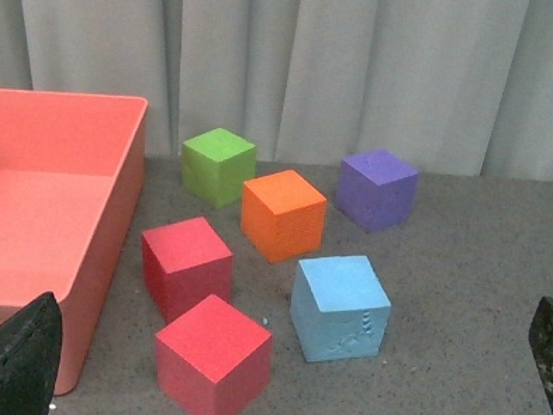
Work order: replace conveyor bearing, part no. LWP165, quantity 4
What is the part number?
The part number is LWP165.
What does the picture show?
It shows several colored cubes and a pinkish bin on a gray surface in front of a curtain, seen between two dark gripper fingers.
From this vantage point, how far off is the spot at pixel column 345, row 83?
About 26.2 inches.
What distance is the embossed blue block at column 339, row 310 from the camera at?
About 16.6 inches.
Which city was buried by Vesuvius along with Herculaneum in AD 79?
Pompeii was buried by the eruption of Vesuvius in AD 79.
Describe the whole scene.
Six colored cubes sit on a speckled gray surface: two red, one orange, one green, one purple and one light blue. A coral-pink bin stands on the left, and a pale gray curtain hangs behind. Dark gripper fingers show at the left and right edges.
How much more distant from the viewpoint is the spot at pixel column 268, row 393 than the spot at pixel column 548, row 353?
About 12.8 inches.
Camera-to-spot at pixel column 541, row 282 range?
About 22.5 inches.
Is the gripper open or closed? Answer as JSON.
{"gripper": "open"}
